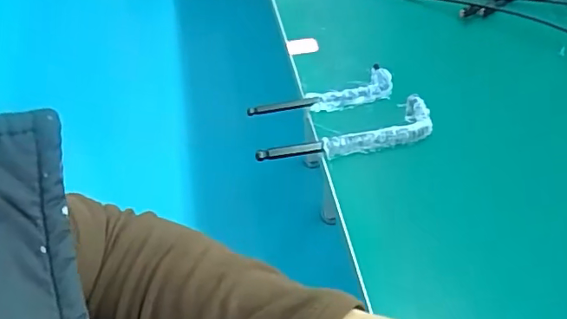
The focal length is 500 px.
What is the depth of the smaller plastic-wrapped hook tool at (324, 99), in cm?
52.9
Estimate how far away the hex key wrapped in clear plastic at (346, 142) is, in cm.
49.1
